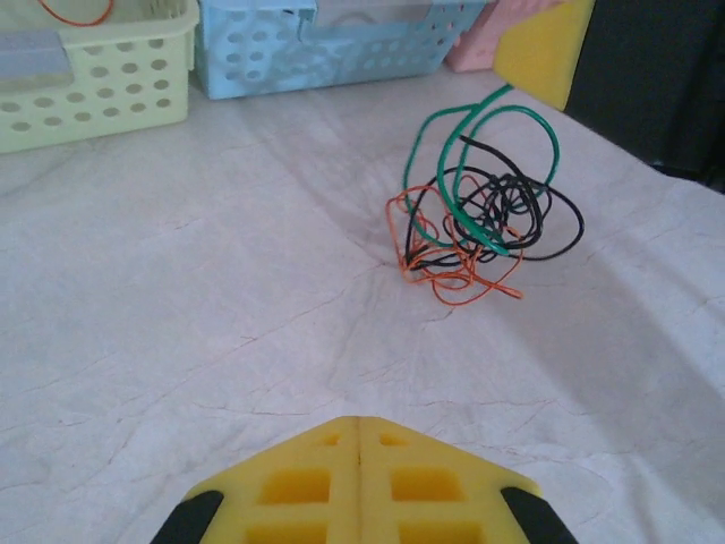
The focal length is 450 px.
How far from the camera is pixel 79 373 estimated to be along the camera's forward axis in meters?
0.218

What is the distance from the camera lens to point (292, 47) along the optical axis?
277 millimetres

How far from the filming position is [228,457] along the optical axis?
0.223m

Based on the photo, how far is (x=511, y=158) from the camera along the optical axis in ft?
1.193

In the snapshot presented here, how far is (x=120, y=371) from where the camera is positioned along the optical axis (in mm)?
224

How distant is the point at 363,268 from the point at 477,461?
21.8cm

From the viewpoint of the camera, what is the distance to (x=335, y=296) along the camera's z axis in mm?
273

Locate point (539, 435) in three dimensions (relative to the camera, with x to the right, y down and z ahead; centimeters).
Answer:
(11.5, 10.1, 27.6)

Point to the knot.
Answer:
[483,222]

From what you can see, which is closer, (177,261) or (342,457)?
(342,457)

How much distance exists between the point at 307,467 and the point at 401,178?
0.274 metres

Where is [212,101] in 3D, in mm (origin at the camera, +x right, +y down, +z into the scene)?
(-98, -117, 301)

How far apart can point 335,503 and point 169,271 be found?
21.8cm

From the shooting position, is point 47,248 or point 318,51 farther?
point 318,51

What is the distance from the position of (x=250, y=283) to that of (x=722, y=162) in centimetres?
21.8

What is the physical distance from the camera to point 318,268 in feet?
0.909

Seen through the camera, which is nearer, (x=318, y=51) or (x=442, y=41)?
(x=318, y=51)

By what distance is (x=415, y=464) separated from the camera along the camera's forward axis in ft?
0.232
